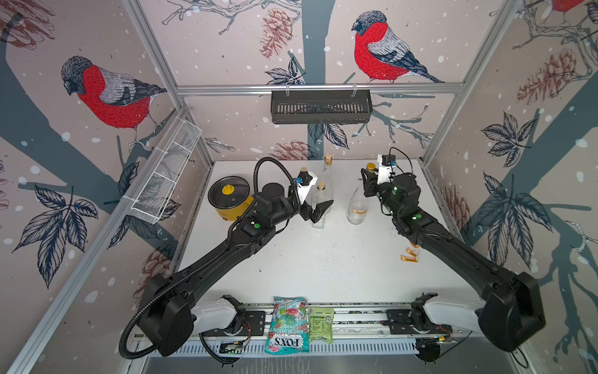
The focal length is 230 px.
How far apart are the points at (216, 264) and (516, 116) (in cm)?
94.2
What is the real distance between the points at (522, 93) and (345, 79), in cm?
57.4
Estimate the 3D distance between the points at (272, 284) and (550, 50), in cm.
107.6
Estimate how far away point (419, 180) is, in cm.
115.9
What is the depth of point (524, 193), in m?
0.672
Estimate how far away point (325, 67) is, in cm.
91.2
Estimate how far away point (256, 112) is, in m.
1.035
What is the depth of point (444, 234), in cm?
53.4
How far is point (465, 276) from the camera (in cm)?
53.9
